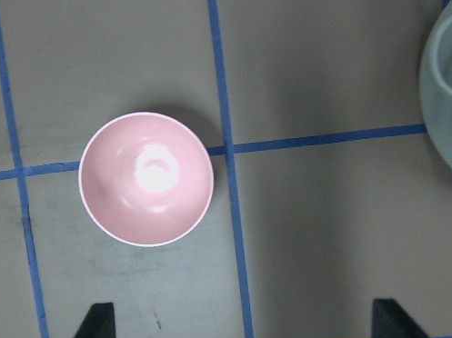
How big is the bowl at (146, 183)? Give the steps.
Physical span ≈ 13.5 cm
Opposite edges: (79, 179), (213, 179)
Apparent span = 213 - 79 = 134 px
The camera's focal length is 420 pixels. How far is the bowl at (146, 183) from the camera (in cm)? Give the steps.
Distance = focal length × physical span / apparent span = 420 × 13.5 / 134 = 42.3 cm
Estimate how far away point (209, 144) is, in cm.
46.2
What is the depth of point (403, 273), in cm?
46.1
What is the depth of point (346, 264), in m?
0.46
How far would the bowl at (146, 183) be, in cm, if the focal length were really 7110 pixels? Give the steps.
Distance = focal length × physical span / apparent span = 7110 × 13.5 / 134 = 716.3 cm
